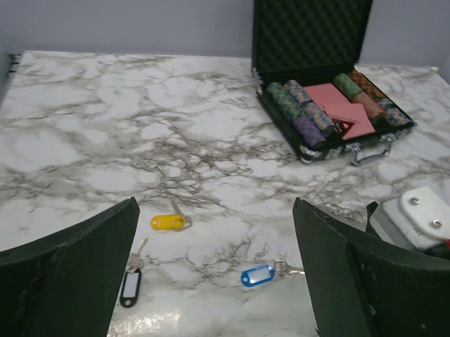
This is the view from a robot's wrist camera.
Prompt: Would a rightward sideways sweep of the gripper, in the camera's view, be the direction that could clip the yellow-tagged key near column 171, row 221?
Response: No

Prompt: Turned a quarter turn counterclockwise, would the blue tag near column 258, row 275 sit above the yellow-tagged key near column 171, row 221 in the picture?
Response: Yes

